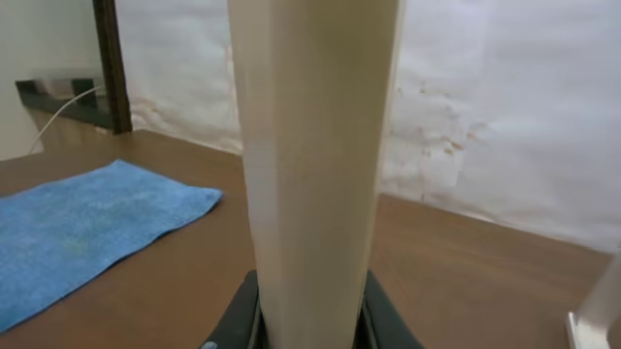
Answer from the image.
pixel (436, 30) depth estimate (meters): 0.455
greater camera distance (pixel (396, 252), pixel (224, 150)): pixel (224, 150)
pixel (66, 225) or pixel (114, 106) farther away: pixel (114, 106)
